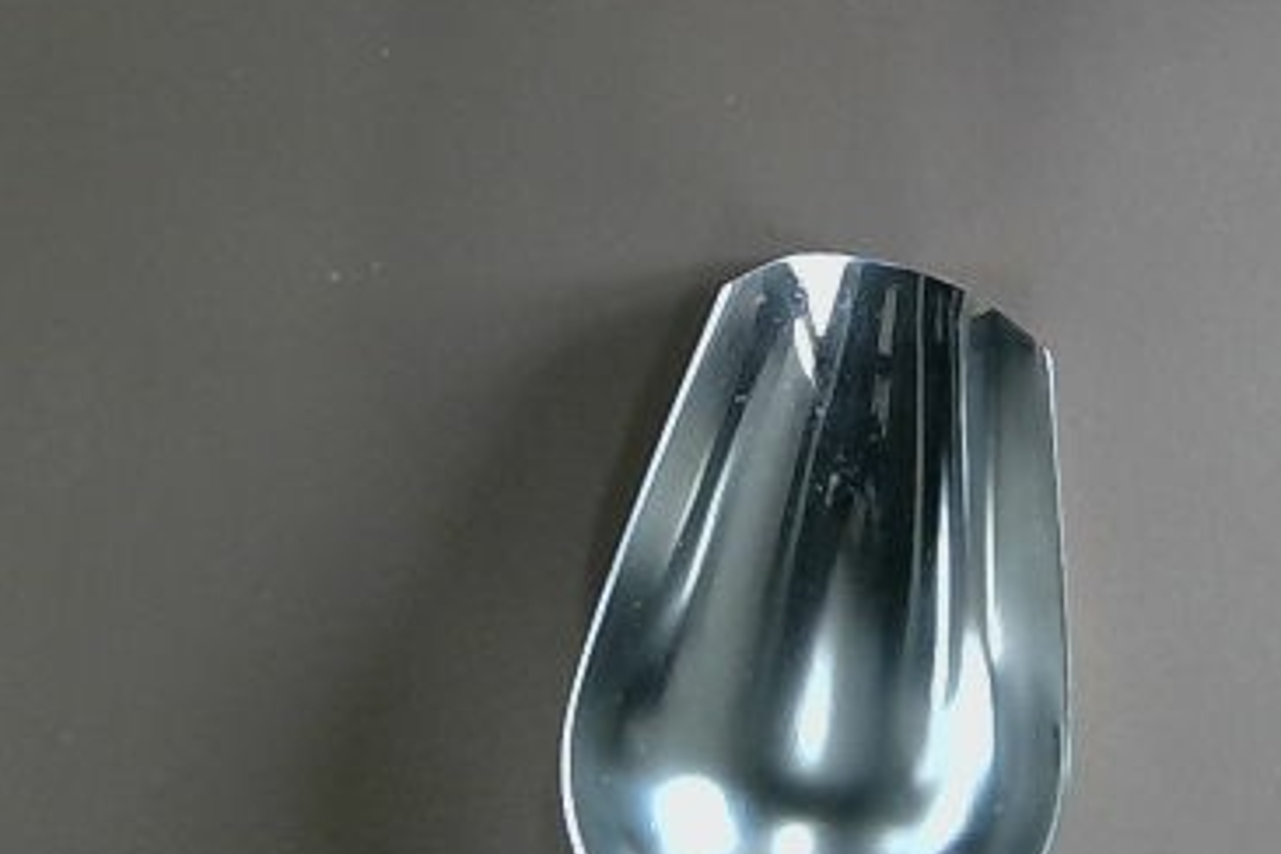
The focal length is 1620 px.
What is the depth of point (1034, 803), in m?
0.330
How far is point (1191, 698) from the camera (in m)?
0.361
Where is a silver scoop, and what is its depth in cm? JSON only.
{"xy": [820, 649], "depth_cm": 32.5}
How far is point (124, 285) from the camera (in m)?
0.329
